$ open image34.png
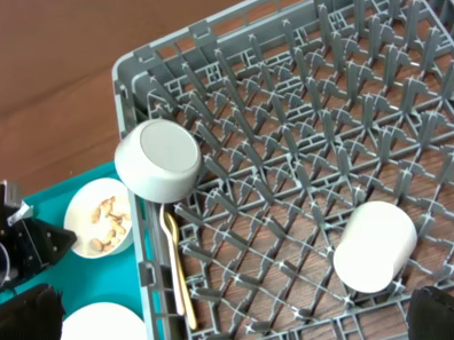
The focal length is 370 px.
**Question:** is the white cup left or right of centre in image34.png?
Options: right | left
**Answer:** right

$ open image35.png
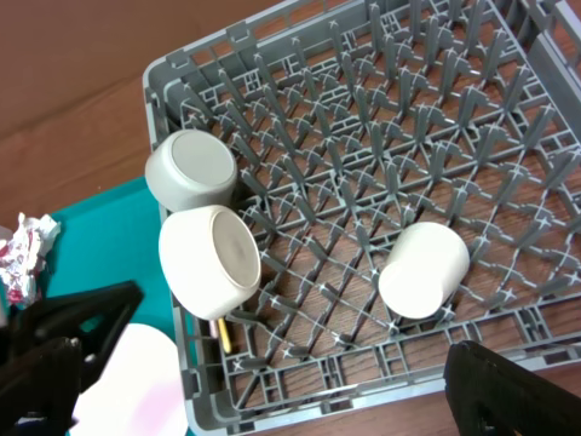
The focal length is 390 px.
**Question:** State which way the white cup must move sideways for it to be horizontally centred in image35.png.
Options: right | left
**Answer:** left

